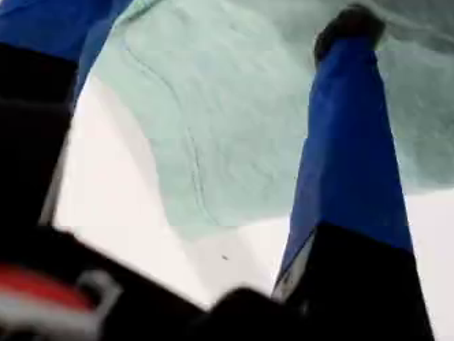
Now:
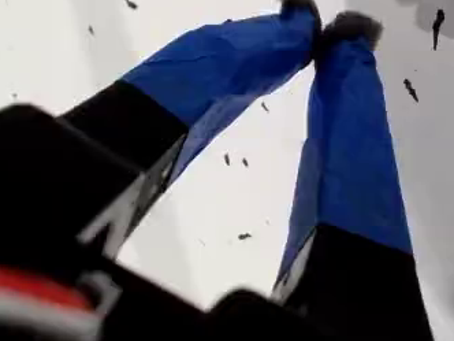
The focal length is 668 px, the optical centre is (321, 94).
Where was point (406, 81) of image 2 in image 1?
out of view
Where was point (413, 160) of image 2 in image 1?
out of view
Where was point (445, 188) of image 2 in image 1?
out of view
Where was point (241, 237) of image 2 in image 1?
out of view
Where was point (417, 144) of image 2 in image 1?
out of view
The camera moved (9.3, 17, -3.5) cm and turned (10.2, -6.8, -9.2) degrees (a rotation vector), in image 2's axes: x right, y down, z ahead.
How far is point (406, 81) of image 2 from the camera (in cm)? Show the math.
In image 1: out of view, so can't triangulate
Depth by eye ≈ 17.0 cm
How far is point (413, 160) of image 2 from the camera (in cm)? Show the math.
In image 1: out of view, so can't triangulate
Depth by eye ≈ 17.5 cm
